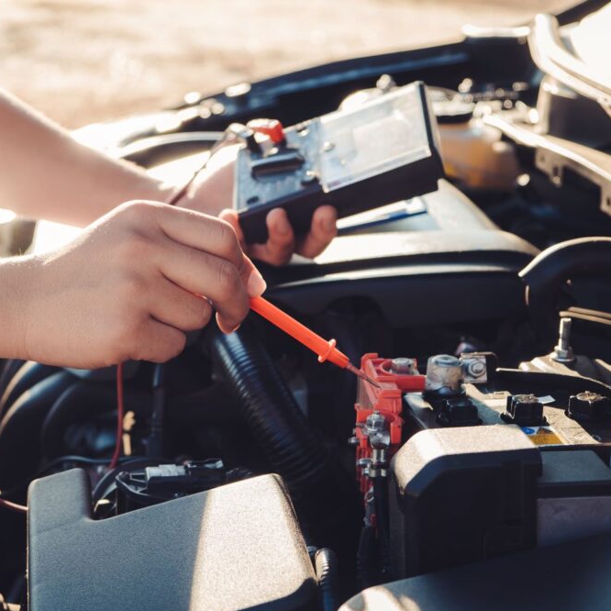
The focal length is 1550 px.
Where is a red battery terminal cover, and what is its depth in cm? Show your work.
Pixel: (383, 402)
Edge pixels: (361, 491), (395, 359)
Size in the image = sqrt((395 - 361)^2 + (491 - 359)^2) = 136 px
True size ≈ 8.9 cm
Depth = focal length * true size / size in the image = 1550 * 8.9 / 136 = 101.4 cm
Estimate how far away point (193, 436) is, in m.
1.262
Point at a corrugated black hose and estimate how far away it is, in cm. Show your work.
Pixel: (270, 409)
Edge pixels: (217, 330), (313, 483)
Size in the image = sqrt((313 - 217)^2 + (483 - 330)^2) = 181 px
True size ≈ 13.0 cm
Depth = focal length * true size / size in the image = 1550 * 13.0 / 181 = 111.3 cm
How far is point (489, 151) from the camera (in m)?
1.540
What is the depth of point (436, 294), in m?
1.224
